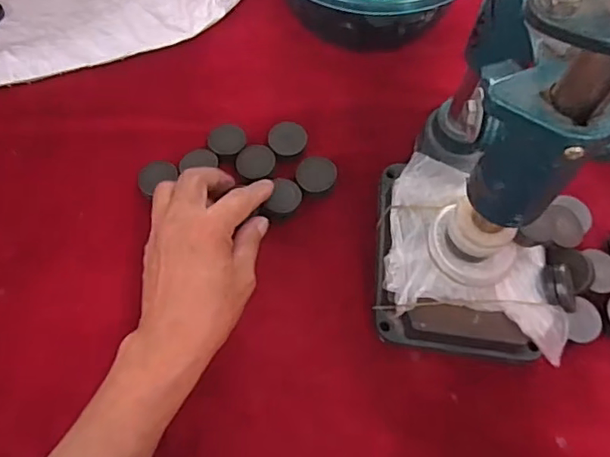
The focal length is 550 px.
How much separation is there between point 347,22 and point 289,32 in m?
0.06

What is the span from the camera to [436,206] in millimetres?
422

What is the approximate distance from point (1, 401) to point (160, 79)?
0.30 metres

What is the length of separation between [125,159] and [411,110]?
0.844 ft

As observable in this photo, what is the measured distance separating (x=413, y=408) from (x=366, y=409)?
0.03 metres

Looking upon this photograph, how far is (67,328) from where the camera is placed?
1.320ft

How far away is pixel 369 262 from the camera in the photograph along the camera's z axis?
44.1 centimetres

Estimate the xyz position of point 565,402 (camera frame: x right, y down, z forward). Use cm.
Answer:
(17.4, 11.5, 40.9)

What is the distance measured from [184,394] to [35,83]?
334mm

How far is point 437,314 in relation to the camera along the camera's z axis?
396 millimetres

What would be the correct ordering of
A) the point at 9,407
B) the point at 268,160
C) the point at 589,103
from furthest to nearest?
1. the point at 268,160
2. the point at 9,407
3. the point at 589,103

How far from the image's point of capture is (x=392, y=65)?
20.28 inches

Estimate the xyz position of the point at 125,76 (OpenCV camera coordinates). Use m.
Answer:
(-0.173, -0.146, 0.499)

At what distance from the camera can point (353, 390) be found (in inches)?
15.79

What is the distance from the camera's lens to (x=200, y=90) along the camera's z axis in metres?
0.50

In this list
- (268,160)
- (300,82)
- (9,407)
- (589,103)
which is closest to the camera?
(589,103)

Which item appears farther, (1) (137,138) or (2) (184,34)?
(2) (184,34)

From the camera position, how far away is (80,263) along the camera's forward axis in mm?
424

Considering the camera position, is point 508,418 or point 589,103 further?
point 508,418

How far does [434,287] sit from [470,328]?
3.5cm

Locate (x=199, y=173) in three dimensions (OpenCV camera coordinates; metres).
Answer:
(-0.081, -0.042, 0.409)

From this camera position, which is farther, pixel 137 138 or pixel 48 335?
pixel 137 138

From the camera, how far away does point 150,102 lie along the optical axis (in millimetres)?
490
